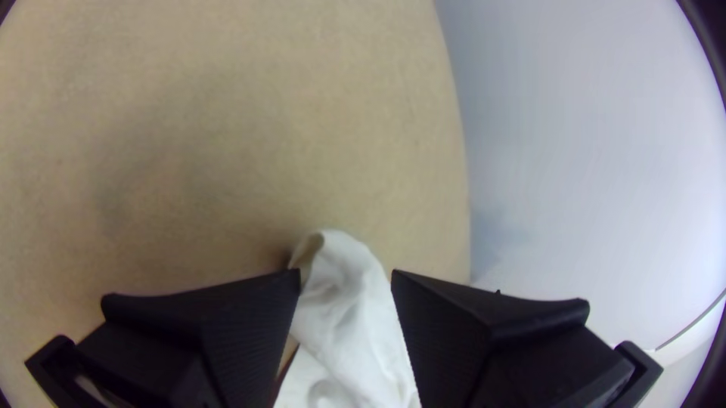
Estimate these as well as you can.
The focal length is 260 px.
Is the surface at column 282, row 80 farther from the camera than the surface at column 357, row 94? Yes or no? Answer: No.
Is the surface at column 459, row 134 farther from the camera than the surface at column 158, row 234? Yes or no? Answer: Yes.
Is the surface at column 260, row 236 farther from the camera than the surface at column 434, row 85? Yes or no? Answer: No.
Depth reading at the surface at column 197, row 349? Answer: 3.8 centimetres.
